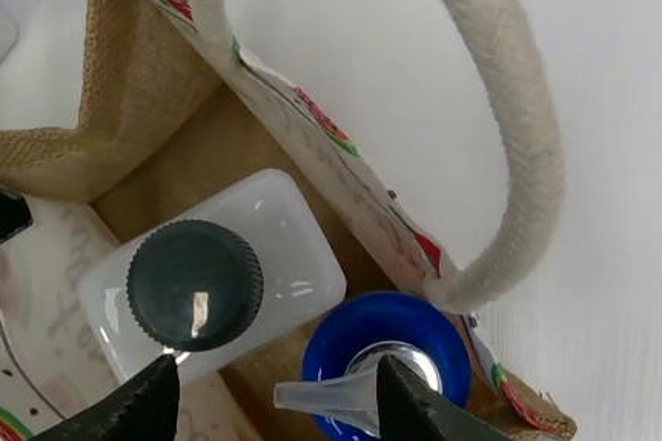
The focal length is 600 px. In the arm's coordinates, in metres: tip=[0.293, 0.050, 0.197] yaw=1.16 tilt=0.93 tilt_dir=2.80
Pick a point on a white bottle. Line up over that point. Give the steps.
White bottle: at (240, 269)
Where the gripper would land: (309, 338)
Offset right in the image ≈ -0.009 m
Offset up in the image ≈ 0.024 m
Image right, in the arm's axes = (cos(yaw), sin(yaw)) = (cos(1.16), sin(1.16)) = (0.399, 0.917)
Image up, in the arm's axes = (-sin(yaw), cos(yaw)) = (-0.917, 0.399)
Move = offset right × image right + offset up × image up = -0.009 × (0.399, 0.917) + 0.024 × (-0.917, 0.399) = (-0.026, 0.001) m
New position = tip + move = (0.293, 0.050) + (-0.026, 0.001) = (0.267, 0.051) m
Distance to move = √((-0.026)² + 0.001²) = 0.026 m
Lined up already (within 0.02 m)? 0.026 ≥ 0.02, so no
